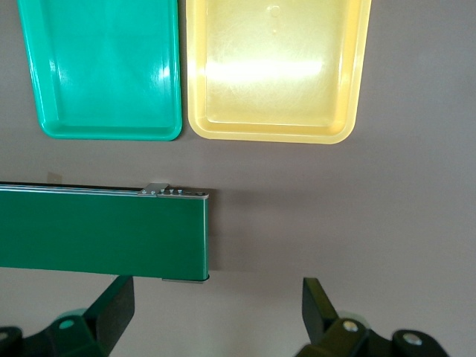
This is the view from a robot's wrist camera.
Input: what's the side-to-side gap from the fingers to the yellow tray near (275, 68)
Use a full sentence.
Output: Measured sideways from the fingers, the position of the yellow tray near (275, 68) is 7.1cm to the right.
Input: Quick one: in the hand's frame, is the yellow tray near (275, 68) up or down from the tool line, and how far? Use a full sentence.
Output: The up/down offset of the yellow tray near (275, 68) from the tool axis, in the gripper frame, is 20.2cm up.
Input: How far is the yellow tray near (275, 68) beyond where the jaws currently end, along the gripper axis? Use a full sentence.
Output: Counting only the direction the gripper points, the yellow tray near (275, 68) is ahead of the jaw tips by 32.1cm.
